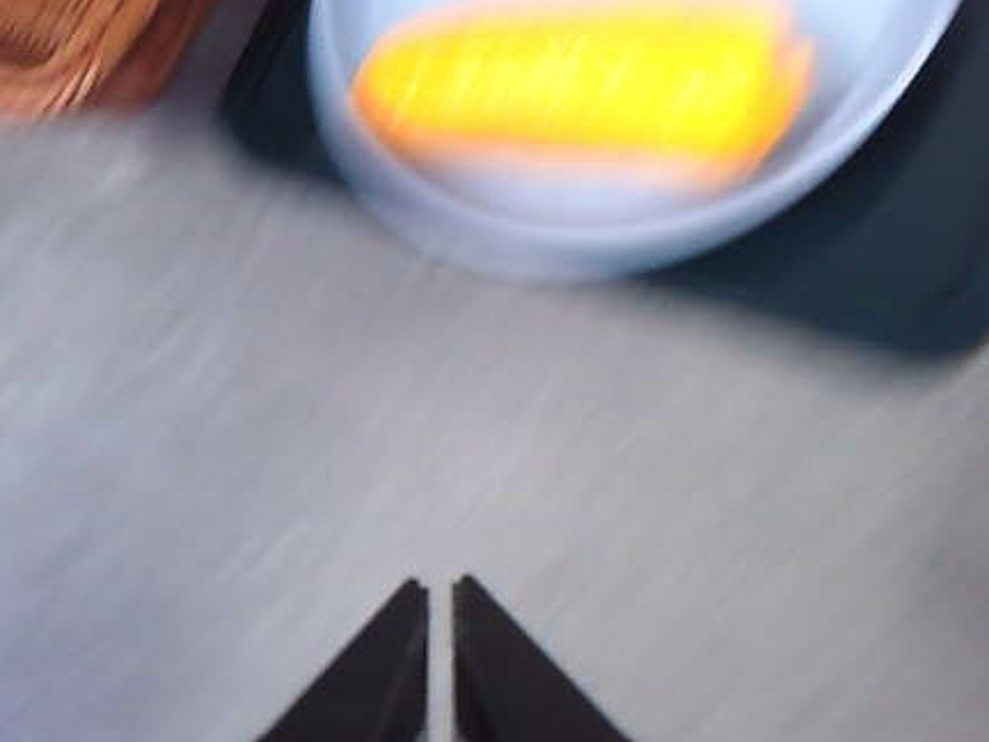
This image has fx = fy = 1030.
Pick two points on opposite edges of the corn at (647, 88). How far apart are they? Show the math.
Real size ≈ 13.8 cm
Endpoints: (353, 88), (809, 88)
Size in pixels = 809 - 353 = 456 px
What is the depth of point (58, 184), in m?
0.404
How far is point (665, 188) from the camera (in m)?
0.309
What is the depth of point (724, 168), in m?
0.294
